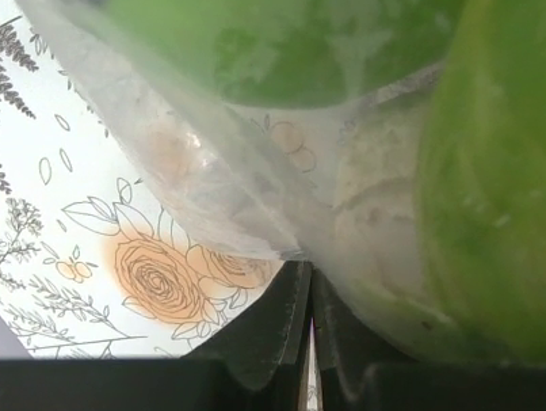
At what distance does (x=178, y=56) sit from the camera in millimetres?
160

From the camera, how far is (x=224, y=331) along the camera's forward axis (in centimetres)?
9.3

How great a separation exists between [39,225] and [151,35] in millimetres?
100

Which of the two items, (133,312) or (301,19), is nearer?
(301,19)

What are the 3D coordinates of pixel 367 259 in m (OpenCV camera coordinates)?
(0.029, 0.017, 0.161)

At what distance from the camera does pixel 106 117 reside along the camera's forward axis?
17.7 centimetres

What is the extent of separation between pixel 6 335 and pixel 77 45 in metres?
0.18

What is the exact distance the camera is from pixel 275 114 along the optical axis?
0.513ft

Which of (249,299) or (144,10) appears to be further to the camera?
(249,299)

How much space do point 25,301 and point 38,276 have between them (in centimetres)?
2.6

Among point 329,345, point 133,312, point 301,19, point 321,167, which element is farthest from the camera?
point 133,312

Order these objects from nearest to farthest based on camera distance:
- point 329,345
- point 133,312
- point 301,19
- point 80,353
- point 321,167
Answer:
point 329,345, point 301,19, point 321,167, point 133,312, point 80,353

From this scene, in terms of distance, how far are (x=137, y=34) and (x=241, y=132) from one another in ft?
0.14

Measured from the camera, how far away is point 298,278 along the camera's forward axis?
0.403ft

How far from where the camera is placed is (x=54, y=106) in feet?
0.59

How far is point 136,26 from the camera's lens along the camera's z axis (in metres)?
0.16

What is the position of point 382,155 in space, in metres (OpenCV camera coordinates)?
(0.031, -0.014, 0.148)

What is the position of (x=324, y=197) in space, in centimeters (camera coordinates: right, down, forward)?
(1.6, -0.3, 16.5)

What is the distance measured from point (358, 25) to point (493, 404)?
0.381 feet

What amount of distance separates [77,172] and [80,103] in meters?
0.03

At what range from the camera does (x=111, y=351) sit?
249mm

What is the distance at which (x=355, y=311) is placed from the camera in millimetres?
102

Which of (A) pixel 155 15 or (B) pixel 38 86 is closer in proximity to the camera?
(A) pixel 155 15
